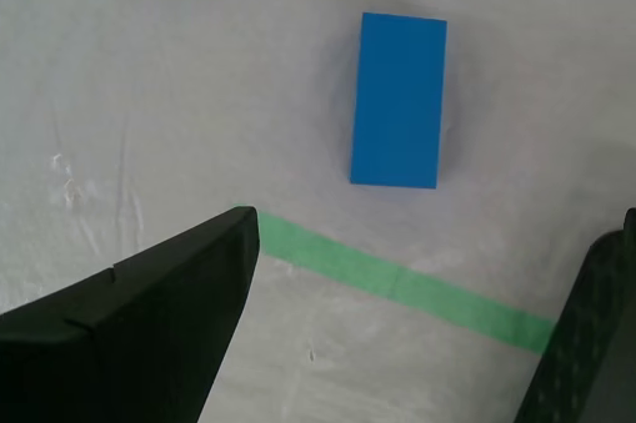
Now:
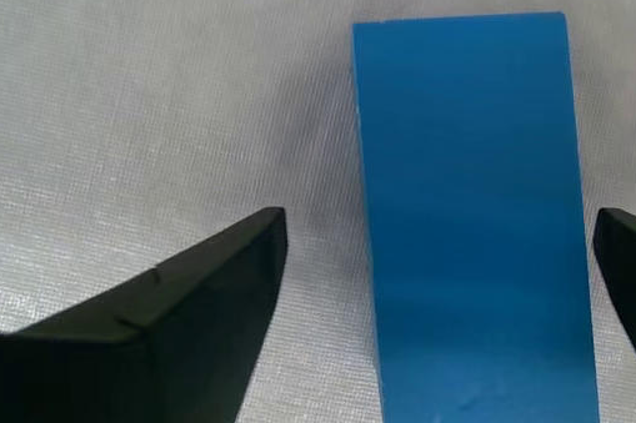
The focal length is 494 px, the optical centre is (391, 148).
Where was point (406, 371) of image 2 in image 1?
[364, 146]
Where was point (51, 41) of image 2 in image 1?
[224, 3]
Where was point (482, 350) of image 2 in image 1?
[395, 144]
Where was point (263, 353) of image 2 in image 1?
[298, 162]
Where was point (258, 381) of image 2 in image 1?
[293, 174]
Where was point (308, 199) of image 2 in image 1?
[330, 93]
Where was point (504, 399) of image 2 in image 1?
[400, 165]
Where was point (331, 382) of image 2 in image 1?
[328, 181]
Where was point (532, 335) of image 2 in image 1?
[415, 142]
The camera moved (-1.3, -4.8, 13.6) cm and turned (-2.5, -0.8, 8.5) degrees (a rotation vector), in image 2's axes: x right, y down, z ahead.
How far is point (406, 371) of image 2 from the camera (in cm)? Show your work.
In image 1: (364, 146)
Lens distortion: small
Without the rotation = (364, 146) rotated by (2.5, 0.8, -8.5) degrees = (369, 128)
Disparity in y = 128 - 371 = -243 px
Pixels from centre = 128 - 148 = -20 px
Depth = (focal length * move down - pixels from centre * move ahead) / disparity = (494 * (-4.8) - (-20) * 13.6) / (-243) = (-2371.2 - (-272)) / (-243) = -2099.2 / (-243) = 8.6 cm
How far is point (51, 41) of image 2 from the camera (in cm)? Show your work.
In image 1: (224, 3)
Lens distortion: small
Without the rotation = (224, 3) rotated by (2.5, 0.8, -8.5) degrees = (208, 6)
Disparity in x = 208 - 51 = 157 px
Pixels from centre = 208 - 391 = -183 px
Depth = (focal length * move right - pixels from centre * move ahead) / disparity = (494 * (-1.3) - (-183) * 13.6) / 157 = (-642.2 - (-2488.8)) / 157 = 1846.6 / 157 = 11.8 cm
